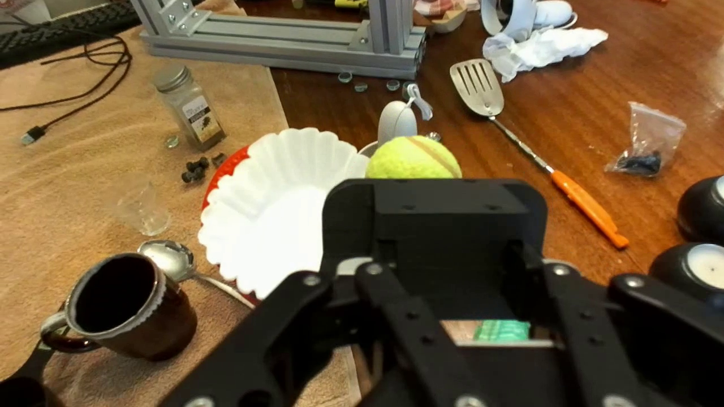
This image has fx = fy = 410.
Width across the pepper jar at (182, 94), please. 1.8in.
Tell me how long the pepper jar at (182, 94) is, end to end. 4.3in.
Estimate the distance from the camera to the tan towel at (61, 232). 19.2in.
